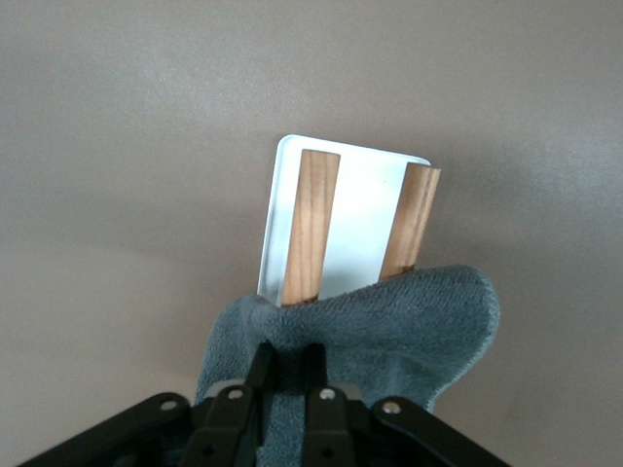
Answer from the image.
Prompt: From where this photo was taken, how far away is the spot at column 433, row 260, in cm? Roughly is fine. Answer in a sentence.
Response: The spot at column 433, row 260 sits 28 cm from the camera.

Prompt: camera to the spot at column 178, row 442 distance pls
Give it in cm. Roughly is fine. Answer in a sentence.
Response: The picture puts the spot at column 178, row 442 at a depth of 11 cm.

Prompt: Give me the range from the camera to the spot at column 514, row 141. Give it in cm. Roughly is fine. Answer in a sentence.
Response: From where the picture was taken, the spot at column 514, row 141 is about 25 cm away.

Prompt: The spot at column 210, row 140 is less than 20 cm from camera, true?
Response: no

